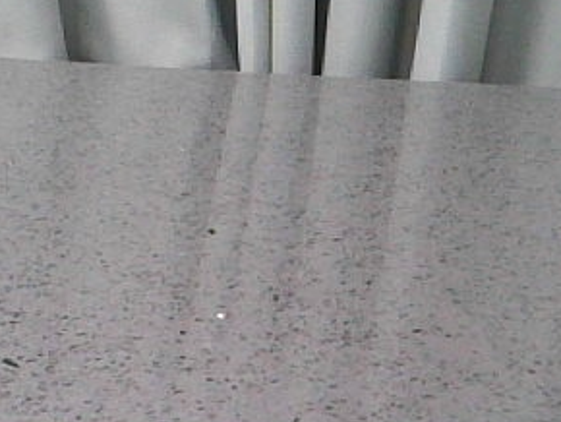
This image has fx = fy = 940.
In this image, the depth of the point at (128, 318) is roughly 31.5 cm.
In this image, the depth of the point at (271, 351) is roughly 30.3 cm.
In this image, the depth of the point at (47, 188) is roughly 41.5 cm.
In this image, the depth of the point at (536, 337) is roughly 32.6 cm.
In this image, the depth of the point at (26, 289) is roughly 32.8 cm.
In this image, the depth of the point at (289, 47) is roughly 64.2 cm.
